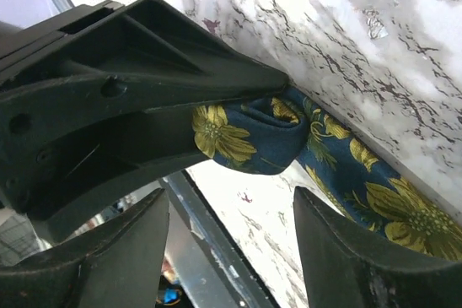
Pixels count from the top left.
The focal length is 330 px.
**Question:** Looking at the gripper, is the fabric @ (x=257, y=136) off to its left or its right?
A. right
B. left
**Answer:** A

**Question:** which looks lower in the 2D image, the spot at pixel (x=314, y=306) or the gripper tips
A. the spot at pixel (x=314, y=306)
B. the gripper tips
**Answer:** A

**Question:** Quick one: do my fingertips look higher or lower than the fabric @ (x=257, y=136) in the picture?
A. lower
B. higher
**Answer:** A

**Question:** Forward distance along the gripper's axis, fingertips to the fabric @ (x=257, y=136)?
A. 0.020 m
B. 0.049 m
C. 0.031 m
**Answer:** A

